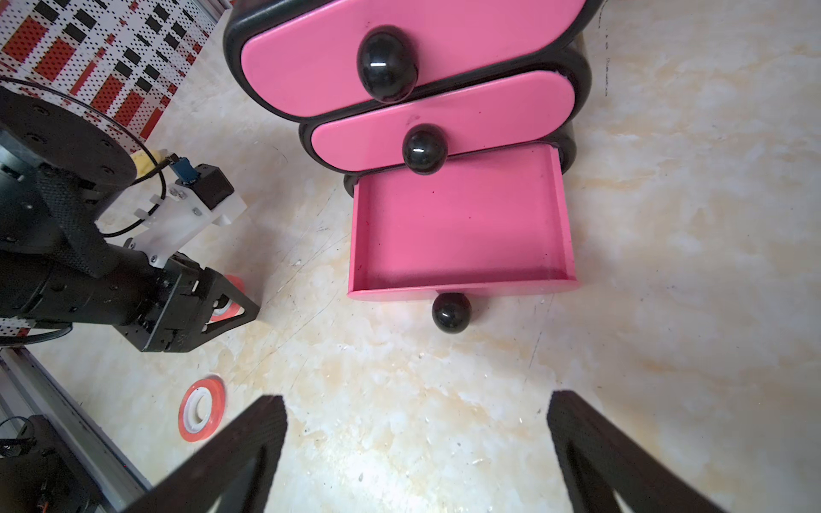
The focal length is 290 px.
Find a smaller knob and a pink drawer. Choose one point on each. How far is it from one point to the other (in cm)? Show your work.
Smaller knob: at (423, 145), depth ≈ 18.7 cm
Pink drawer: at (514, 109), depth ≈ 17.6 cm
Gap across the image ≈ 5.7 cm
Depth gap = 18.7 − 17.6 = 1.1 cm
Straight-line distance = √(gap across the image² + depth gap²) = √(5.7² + 1.1²) = 5.8 cm
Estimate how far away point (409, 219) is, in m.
0.28
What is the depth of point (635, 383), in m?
0.19
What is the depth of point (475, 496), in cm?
20.1
